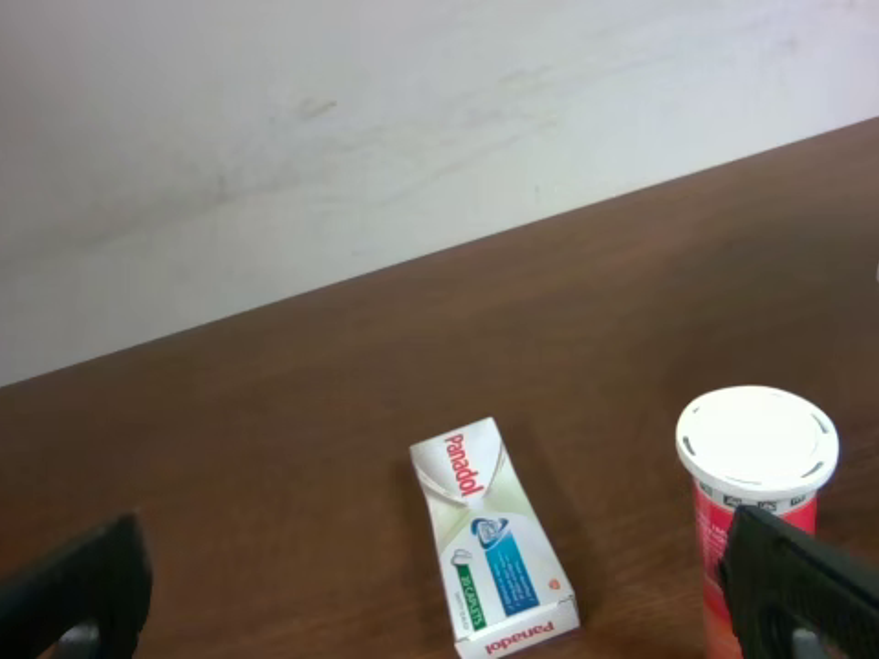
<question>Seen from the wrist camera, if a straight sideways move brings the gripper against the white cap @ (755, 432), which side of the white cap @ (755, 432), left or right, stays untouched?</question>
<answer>right</answer>
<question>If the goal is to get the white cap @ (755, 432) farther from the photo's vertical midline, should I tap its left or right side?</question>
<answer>left</answer>
